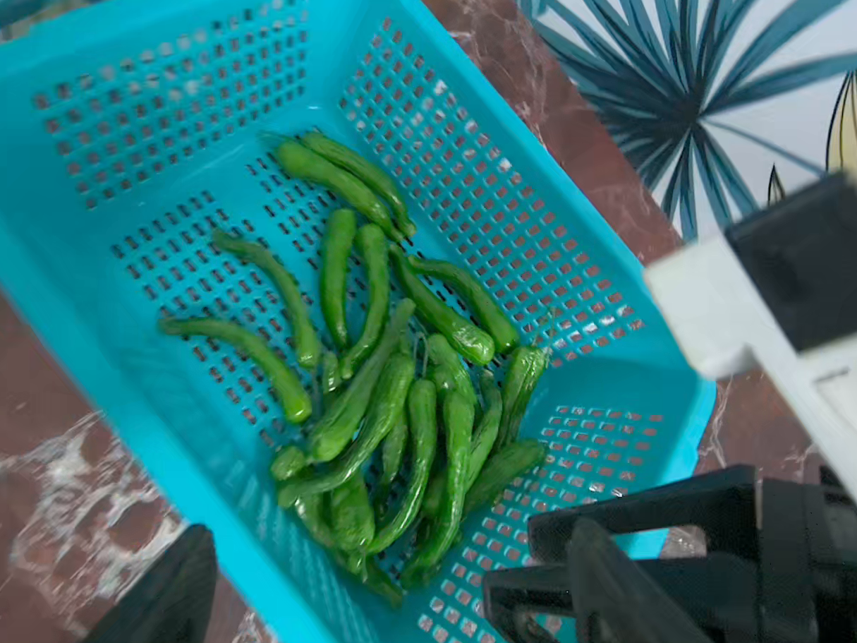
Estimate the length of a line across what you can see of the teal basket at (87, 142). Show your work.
True size ≈ 26.4 cm
Edges: (142, 462), (541, 146)
Apparent size = sqrt((541 - 142)^2 + (462 - 146)^2) = 509 px
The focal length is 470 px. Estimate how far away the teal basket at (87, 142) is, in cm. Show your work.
Depth = focal length * true size / apparent size = 470 * 26.4 / 509 = 24.4 cm
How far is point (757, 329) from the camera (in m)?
0.119
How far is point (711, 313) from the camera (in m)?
0.124
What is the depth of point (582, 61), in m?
0.562
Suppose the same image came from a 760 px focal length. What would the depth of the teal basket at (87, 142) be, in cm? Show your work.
Depth = focal length * true size / apparent size = 760 * 26.4 / 509 = 39.4 cm
